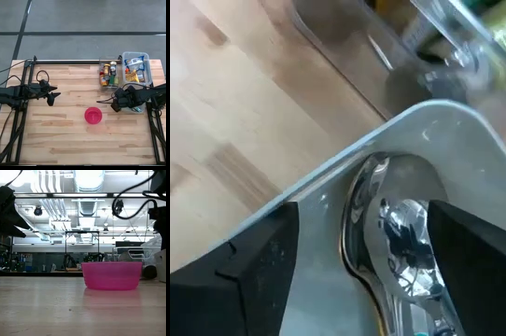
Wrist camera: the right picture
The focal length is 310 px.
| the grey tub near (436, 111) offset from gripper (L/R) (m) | right: 0.024 |
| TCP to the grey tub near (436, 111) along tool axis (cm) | 1.6 |
